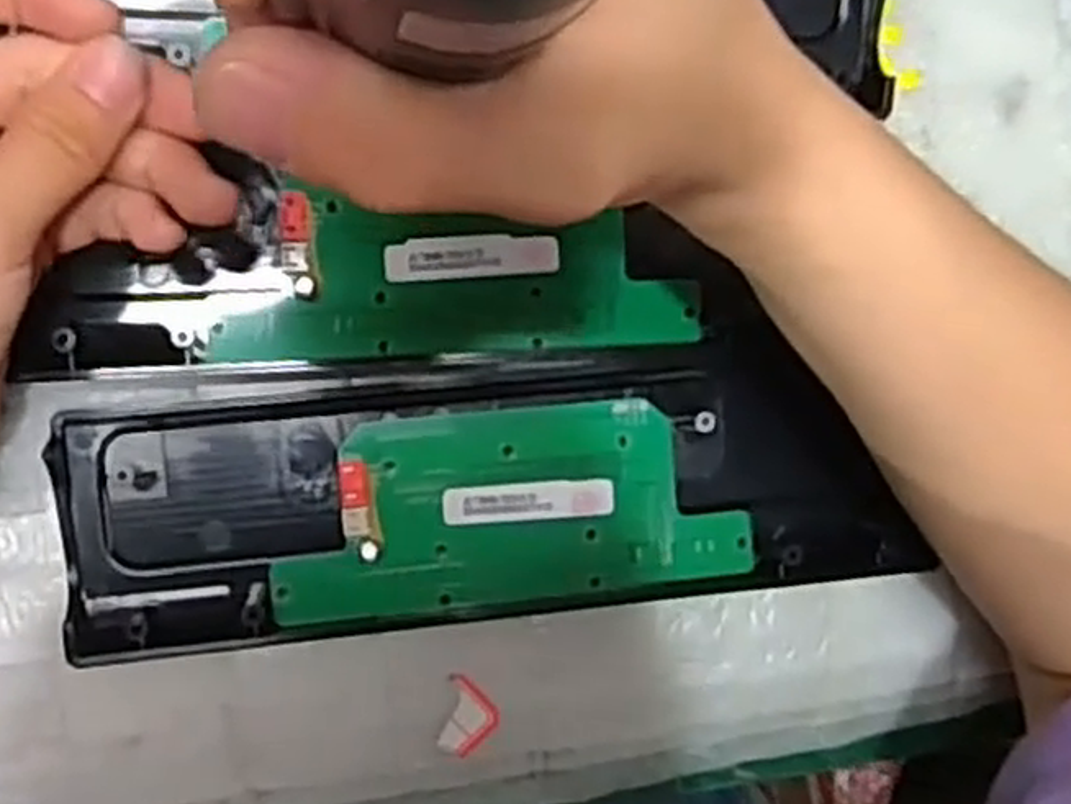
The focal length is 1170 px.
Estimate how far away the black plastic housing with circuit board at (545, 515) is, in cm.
32.9
